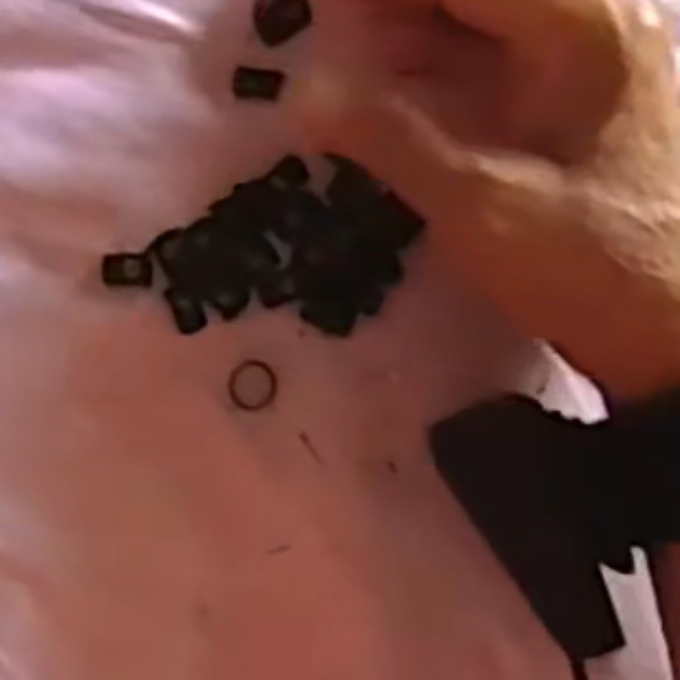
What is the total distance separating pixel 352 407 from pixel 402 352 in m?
0.021

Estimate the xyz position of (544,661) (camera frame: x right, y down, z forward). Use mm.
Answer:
(57, 90, 369)

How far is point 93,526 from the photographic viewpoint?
35.1 cm

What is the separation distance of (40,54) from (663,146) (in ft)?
0.539

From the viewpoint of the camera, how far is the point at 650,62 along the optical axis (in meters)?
0.323

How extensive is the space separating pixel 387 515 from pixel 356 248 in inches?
2.95

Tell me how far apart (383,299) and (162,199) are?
0.067 metres

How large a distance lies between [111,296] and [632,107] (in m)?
0.141

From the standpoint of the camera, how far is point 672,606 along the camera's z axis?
0.355 metres

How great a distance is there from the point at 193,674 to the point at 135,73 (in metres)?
0.166

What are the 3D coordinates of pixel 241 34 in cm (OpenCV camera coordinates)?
(-2.8, -8.4, 37.5)

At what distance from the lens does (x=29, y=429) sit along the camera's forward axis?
35.1cm

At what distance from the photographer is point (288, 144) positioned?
0.375 metres

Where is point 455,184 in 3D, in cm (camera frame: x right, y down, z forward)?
(2.7, -3.6, 32.2)

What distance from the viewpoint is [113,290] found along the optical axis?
360mm

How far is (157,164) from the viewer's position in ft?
1.203

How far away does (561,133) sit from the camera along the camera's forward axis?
324 millimetres

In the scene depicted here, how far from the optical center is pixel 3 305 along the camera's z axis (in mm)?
352
